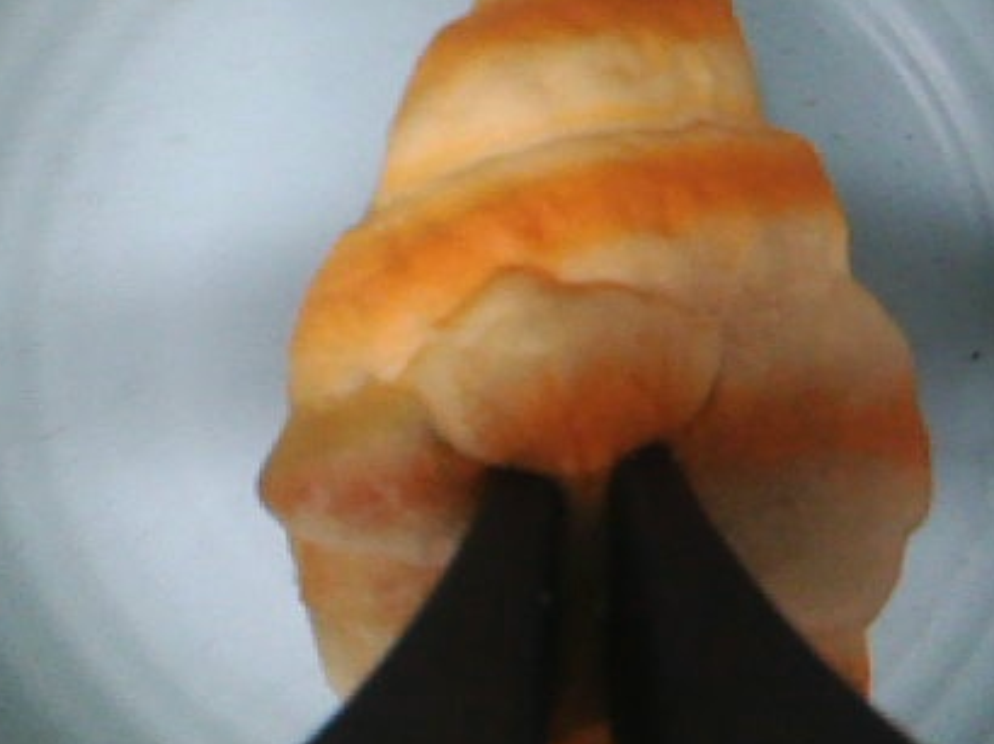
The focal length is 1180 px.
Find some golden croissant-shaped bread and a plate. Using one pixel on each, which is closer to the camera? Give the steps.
Golden croissant-shaped bread: at (595, 267), depth ≈ 11.6 cm
Plate: at (127, 90), depth ≈ 18.6 cm
Comparison: 11.6 < 18.6
Closer: golden croissant-shaped bread
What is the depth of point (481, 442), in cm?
11.1
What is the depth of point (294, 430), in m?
0.12
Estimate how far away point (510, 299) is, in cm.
11.4
